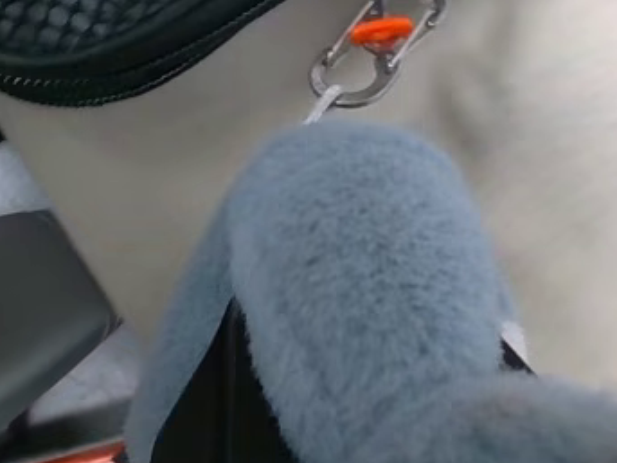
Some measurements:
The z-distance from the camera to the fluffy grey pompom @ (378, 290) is 68 mm.
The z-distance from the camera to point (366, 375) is 64 mm.
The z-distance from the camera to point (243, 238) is 81 mm.
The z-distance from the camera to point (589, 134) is 177 mm.
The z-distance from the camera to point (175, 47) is 142 mm.
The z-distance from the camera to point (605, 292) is 178 mm.
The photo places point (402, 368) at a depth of 64 mm.
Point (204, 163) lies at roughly 157 mm from the camera.
